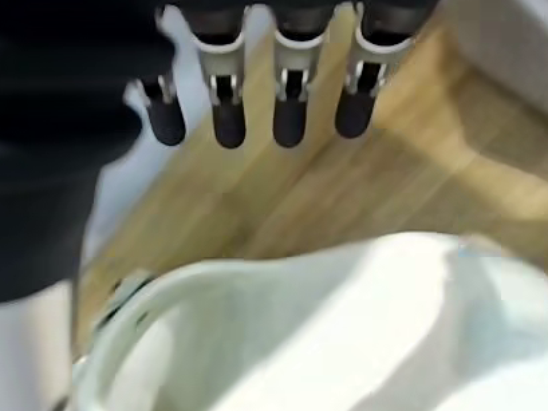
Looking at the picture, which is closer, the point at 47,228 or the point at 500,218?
the point at 47,228

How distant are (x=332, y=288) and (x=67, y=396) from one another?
0.160 m

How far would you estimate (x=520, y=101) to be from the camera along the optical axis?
0.749 feet

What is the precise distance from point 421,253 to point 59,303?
0.580ft

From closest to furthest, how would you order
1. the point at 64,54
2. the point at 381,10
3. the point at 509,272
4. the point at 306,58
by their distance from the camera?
1. the point at 64,54
2. the point at 381,10
3. the point at 306,58
4. the point at 509,272

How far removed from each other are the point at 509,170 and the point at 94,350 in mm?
234

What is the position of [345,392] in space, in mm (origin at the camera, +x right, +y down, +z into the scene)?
(34, 91, 203)

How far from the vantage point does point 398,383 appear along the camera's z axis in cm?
19.5

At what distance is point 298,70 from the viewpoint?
0.468 feet

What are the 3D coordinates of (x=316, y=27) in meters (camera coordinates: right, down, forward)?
(0.012, -0.052, 0.124)

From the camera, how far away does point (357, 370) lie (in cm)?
20.6

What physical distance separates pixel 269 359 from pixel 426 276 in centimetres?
9.2

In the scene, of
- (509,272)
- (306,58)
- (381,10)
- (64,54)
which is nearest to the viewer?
(64,54)

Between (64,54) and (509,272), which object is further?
(509,272)

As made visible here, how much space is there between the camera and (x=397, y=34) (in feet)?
0.376

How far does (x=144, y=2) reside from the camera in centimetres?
5.6

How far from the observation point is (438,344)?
0.635 ft

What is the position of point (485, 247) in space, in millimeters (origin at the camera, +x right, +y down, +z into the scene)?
(103, 20, 209)

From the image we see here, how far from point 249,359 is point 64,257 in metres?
0.184

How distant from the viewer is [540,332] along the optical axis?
0.591 ft

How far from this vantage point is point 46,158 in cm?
5.4

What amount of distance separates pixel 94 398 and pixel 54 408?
0.469ft
